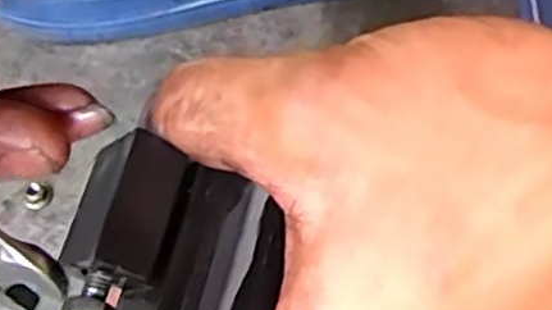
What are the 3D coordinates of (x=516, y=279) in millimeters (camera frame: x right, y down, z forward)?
(46, 24, 154)

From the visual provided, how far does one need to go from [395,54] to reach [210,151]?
0.043 metres

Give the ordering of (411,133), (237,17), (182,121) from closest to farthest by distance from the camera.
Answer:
(411,133), (182,121), (237,17)

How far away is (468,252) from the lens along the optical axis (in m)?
0.151

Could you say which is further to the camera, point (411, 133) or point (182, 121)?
point (182, 121)

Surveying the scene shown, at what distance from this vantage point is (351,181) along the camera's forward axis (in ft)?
0.501

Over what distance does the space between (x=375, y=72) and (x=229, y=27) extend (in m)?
0.291

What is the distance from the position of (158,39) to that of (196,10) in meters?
0.025

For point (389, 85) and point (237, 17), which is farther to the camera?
point (237, 17)

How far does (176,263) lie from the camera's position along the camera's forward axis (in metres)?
0.174

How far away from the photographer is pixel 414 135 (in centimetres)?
15.0

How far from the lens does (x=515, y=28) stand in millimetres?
159

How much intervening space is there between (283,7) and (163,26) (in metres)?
0.064

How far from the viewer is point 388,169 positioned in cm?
15.0

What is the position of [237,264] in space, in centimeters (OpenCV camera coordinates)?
(-0.8, 2.4, 18.0)

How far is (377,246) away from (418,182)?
14mm

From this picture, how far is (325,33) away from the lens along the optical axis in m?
0.432

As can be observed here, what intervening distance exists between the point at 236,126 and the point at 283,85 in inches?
0.58

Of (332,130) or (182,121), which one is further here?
(182,121)

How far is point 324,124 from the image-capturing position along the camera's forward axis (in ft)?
0.493

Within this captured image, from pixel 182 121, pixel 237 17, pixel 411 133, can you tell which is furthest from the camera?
pixel 237 17

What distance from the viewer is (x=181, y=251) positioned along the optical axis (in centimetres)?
17.5

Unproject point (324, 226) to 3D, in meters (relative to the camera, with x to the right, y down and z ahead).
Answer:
(0.009, 0.014, 0.158)
